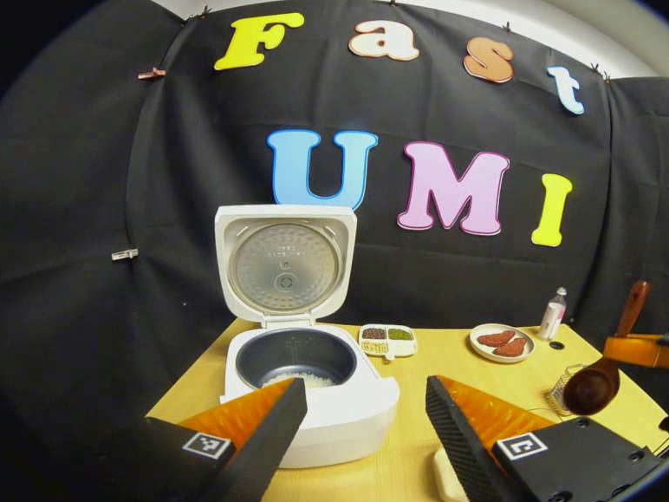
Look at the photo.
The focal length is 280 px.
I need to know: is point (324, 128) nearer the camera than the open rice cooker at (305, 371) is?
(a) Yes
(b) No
b

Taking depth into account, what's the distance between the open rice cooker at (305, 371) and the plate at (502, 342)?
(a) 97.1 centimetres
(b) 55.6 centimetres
b

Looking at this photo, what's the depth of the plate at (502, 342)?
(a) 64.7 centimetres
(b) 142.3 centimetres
a

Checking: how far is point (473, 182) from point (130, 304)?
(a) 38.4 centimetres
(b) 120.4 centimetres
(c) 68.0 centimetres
b

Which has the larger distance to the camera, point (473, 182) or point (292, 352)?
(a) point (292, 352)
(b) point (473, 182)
b

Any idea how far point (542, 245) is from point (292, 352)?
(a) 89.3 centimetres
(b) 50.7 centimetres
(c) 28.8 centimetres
a

